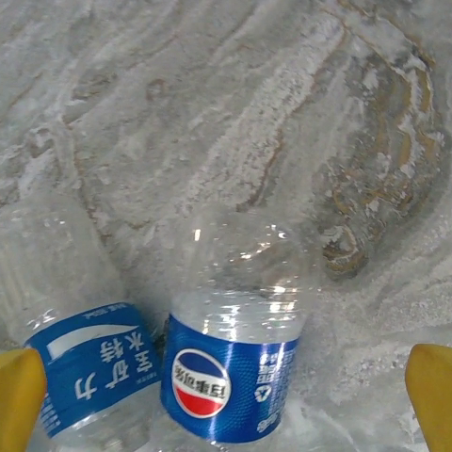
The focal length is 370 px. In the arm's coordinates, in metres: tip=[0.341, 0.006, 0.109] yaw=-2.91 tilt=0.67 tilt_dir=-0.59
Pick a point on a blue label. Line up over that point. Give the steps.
Blue label: pixel (99, 358)
Going straight down, the gripper lands at: (292, 322)
Offset right in the image: about -0.090 m
Offset up in the image: about -0.022 m
Image right, in the arm's axes = (cos(yaw), sin(yaw)) = (cos(-2.91), sin(-2.91)) = (-0.973, -0.230)
Image up, in the arm's axes = (-sin(yaw), cos(yaw)) = (0.230, -0.973)
Move = offset right * image right + offset up * image up = -0.090 * (-0.973, -0.230) + (-0.022) * (0.230, -0.973) = (0.083, 0.042) m
Target = tip + move = (0.341, 0.006) + (0.083, 0.042) = (0.424, 0.048) m
Distance to move = sqrt(0.083^2 + 0.042^2) = 0.093 m
Already lined up (within 0.02 m)? 0.093 >= 0.02, so no
